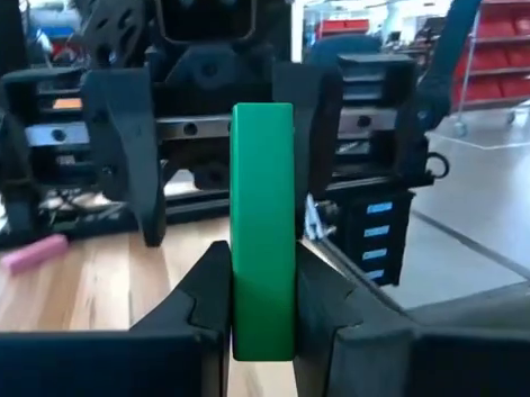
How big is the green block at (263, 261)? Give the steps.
Real size ≈ 6.1 cm
Endpoints: (260, 103), (265, 359)
Apparent size = √((265 - 260)² + (359 - 103)²) = 256 px
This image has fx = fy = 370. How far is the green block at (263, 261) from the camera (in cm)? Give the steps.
Distance = focal length · real size / apparent size = 370 · 6.1 / 256 = 8.8 cm
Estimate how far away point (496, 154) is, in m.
3.520
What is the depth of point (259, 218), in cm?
8.7
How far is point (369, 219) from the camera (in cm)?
59.8
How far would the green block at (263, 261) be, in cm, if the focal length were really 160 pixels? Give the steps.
Distance = focal length · real size / apparent size = 160 · 6.1 / 256 = 3.8 cm
